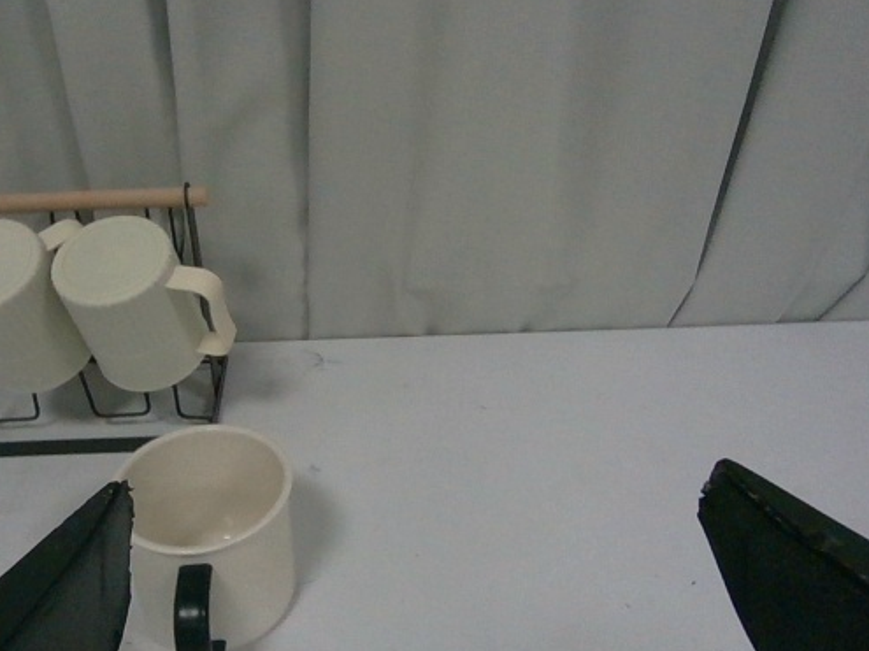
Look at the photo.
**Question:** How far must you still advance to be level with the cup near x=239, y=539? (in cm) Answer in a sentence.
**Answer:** The along-axis distance from the fingertips to the cup near x=239, y=539 works out to 15.3 cm.

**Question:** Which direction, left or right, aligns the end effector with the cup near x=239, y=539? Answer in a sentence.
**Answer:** The side of the gripper that the cup near x=239, y=539 is on is the left.

